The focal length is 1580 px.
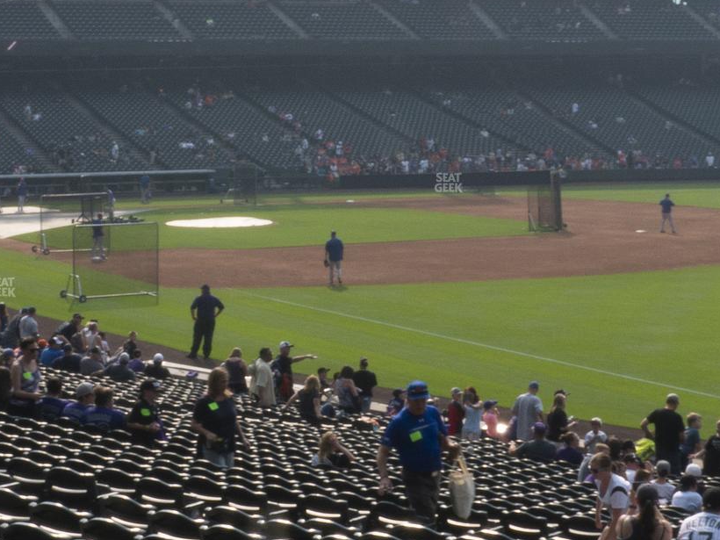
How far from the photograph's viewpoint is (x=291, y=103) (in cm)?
7744

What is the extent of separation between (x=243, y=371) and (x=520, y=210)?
3737cm

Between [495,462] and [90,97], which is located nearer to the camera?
[495,462]

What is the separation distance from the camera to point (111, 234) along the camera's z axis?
39.3 m

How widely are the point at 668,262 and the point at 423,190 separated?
26549 millimetres

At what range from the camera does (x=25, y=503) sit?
9.55 m

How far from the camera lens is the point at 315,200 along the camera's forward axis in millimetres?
64675

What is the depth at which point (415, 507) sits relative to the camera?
13.6 metres

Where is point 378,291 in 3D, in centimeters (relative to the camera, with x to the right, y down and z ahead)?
(43, 52, 3788)

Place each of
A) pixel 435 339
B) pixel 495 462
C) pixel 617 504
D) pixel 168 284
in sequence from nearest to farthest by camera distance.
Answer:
pixel 617 504 → pixel 495 462 → pixel 435 339 → pixel 168 284

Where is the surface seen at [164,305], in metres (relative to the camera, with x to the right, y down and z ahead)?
(-4.52, 0.81, 36.30)

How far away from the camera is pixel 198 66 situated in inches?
3102

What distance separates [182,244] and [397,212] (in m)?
12.8

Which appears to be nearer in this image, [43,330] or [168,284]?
[43,330]

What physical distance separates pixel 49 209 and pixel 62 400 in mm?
42738

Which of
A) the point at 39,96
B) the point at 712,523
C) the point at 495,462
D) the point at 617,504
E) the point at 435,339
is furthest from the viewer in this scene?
the point at 39,96

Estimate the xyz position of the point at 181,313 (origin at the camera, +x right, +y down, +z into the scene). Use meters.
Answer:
(-3.98, 0.98, 34.91)

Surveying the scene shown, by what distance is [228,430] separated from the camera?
15052mm

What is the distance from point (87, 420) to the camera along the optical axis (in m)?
15.9

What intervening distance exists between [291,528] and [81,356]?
533 inches

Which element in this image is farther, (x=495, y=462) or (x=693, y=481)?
(x=495, y=462)

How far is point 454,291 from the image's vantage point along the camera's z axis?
37.9 metres

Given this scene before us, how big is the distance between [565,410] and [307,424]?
11.8 feet
